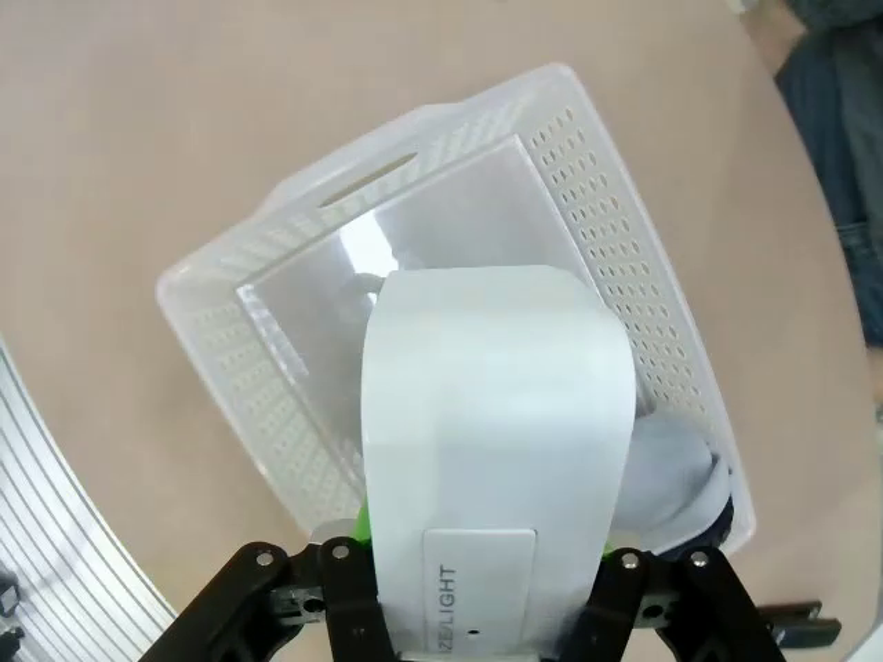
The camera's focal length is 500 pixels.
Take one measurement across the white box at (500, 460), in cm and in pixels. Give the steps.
Actual size ≈ 4.3 cm
Edges: (364, 466), (627, 456)
Size in pixels = √((627 - 364)² + (466 - 456)²) = 263 px
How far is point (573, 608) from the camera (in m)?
0.089
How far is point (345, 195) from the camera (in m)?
0.232
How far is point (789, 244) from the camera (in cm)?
31.2
